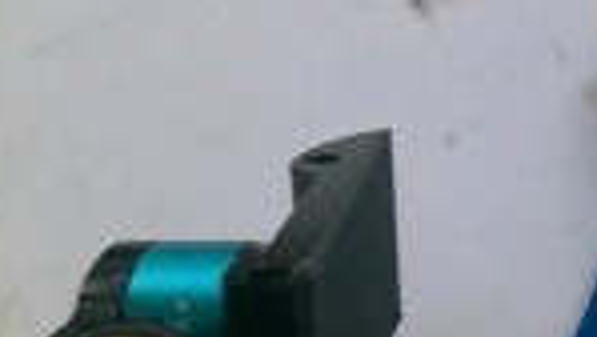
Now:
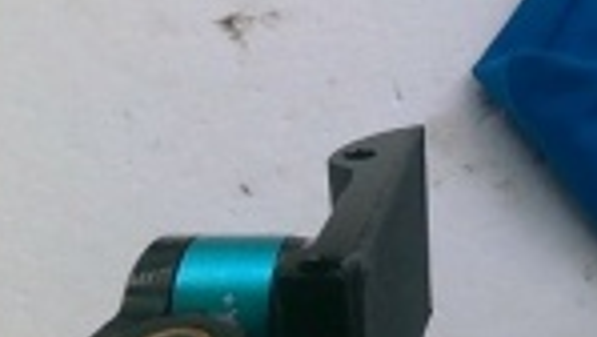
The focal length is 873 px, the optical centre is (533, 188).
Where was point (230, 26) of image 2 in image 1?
[417, 4]
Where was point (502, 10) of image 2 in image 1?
out of view
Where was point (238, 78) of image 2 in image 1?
[430, 48]
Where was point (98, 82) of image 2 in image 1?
[319, 52]
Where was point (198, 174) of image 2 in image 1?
[410, 128]
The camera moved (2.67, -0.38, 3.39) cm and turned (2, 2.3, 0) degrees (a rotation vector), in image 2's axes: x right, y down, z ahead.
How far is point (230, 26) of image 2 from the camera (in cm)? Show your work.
Same point in image 1: (417, 4)
Lens distortion: small
Without the rotation = (417, 4) rotated by (-2, -2.3, 0) degrees = (382, 35)
Disparity in x = 382 - 230 = 152 px
Pixels from centre = 382 - 533 = -151 px
Depth = (focal length * move right - pixels from centre * move ahead) / disparity = (873 * 2.67 - (-151) * 3.39) / 152 = (2330.91 - (-511.89)) / 152 = 2842.8 / 152 = 18.7 cm
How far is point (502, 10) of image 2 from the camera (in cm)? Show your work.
Same point in image 1: out of view, so can't triangulate
Estimated depth: about 20.6 cm
